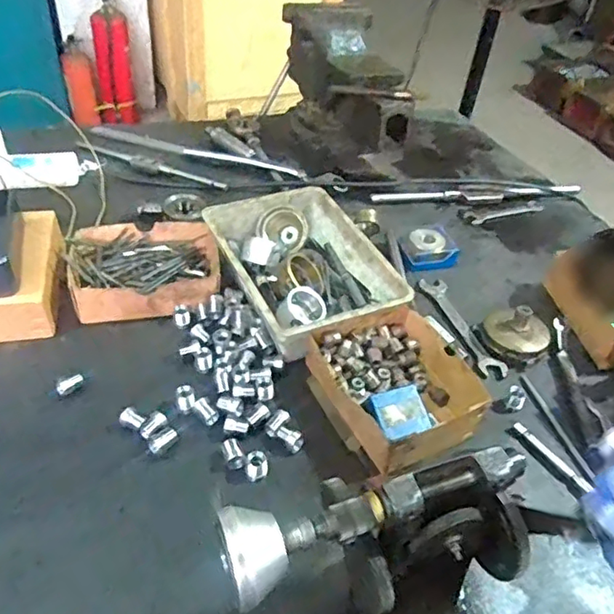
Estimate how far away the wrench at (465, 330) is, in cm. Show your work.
Opposite edges: (423, 278), (499, 379)
Real span parallel to the image plane ≈ 15.5 cm
Span in the image = sqrt((499 - 423)^2 + (379 - 278)^2) = 126 px
Focal length ≈ 570 px
Distance from the camera = focal length * real span / span in the image = 570 * 15.5 / 126 = 70.1 cm
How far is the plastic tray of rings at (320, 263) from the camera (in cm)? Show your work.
Opposite edges: (217, 204), (298, 359)
Real span parallel to the image plane ≈ 21.5 cm
Span in the image = sqrt((298 - 217)^2 + (359 - 204)^2) = 175 px
Distance from the camera = focal length * real span / span in the image = 570 * 21.5 / 175 = 70.0 cm
